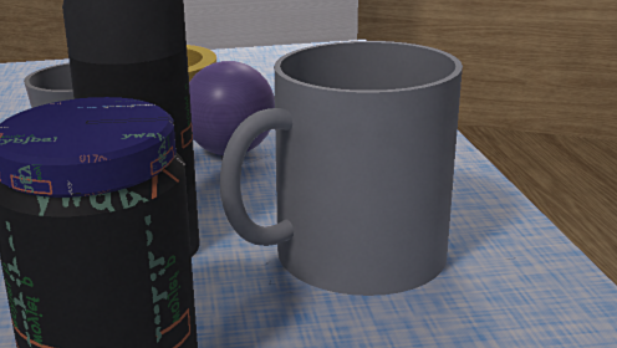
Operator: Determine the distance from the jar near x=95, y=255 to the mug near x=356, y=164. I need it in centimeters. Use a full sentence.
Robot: The vector from the jar near x=95, y=255 to the mug near x=356, y=164 has a length of 14.1 cm.
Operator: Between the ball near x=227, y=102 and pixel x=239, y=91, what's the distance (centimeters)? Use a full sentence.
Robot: Measured point to point, the ball near x=227, y=102 and pixel x=239, y=91 are 1.1 cm apart.
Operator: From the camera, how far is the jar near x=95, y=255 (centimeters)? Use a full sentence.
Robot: The jar near x=95, y=255 sits 27.5 cm from the camera.
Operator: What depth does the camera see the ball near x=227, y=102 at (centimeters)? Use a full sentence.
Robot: Along the camera's viewing axis, the ball near x=227, y=102 is 52.8 cm out.
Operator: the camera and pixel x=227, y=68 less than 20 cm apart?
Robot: no
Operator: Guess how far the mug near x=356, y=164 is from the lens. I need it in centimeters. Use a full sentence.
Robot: Looking through the camera, the mug near x=356, y=164 is about 37.2 cm away.
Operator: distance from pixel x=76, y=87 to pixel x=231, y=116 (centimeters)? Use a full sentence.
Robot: The distance of pixel x=76, y=87 from pixel x=231, y=116 is about 15.5 cm.
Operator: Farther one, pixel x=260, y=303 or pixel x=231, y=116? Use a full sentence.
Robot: Of pixel x=260, y=303 and pixel x=231, y=116, the more remote from the camera is pixel x=231, y=116.
